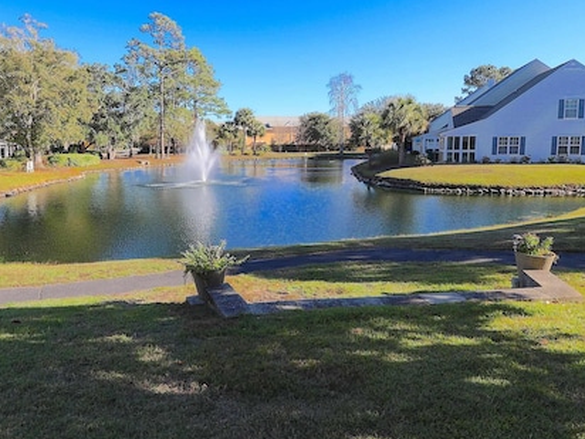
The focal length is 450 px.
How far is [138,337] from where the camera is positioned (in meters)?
4.50

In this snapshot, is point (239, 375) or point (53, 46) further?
point (53, 46)

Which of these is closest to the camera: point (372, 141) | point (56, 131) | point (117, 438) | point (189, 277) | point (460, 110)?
point (117, 438)

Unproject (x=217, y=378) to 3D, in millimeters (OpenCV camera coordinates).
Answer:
(-593, 1232, 3559)

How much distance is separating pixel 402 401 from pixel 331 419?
0.54 metres

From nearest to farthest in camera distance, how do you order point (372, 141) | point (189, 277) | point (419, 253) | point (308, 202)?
point (189, 277) < point (419, 253) < point (308, 202) < point (372, 141)

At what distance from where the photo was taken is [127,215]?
67.3 ft

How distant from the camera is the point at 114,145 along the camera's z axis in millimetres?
57963

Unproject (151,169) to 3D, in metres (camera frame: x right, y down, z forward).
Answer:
(-15.47, -5.46, 47.48)

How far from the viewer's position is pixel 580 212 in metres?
19.4

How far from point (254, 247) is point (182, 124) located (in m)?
51.8

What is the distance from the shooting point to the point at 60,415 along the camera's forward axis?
2.99 metres

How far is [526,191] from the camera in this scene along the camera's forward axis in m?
29.2

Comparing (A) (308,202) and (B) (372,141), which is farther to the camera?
(B) (372,141)

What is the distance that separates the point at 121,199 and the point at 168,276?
18.0 m

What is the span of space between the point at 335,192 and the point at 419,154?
22.9 m

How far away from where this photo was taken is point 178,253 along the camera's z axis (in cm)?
1382

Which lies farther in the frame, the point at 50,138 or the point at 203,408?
the point at 50,138

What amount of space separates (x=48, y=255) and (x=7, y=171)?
27.3m

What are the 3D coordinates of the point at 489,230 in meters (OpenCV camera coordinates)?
(6.41, 0.32, 15.26)

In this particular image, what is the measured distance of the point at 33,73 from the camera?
120 ft

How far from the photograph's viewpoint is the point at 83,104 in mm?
42042

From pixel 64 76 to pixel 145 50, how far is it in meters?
19.1
